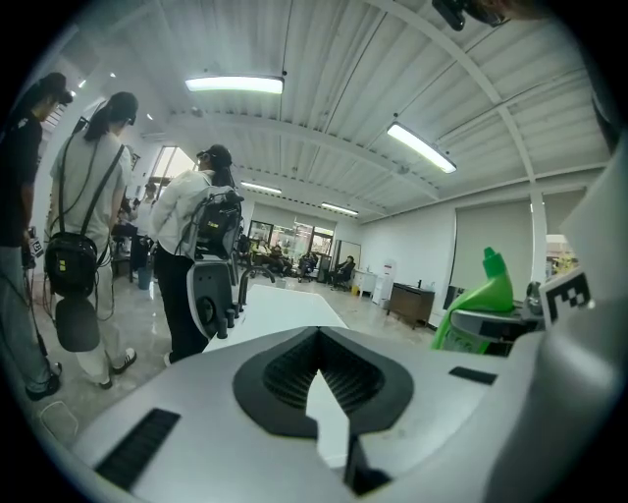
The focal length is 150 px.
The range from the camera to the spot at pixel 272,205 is 4.39 m.
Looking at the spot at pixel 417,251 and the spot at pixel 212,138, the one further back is the spot at pixel 417,251.
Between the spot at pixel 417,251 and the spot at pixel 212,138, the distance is 5.13 m.
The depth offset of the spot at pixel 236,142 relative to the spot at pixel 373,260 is -2.19 m.
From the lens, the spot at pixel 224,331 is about 0.53 m away.
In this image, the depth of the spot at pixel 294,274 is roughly 4.70 m.
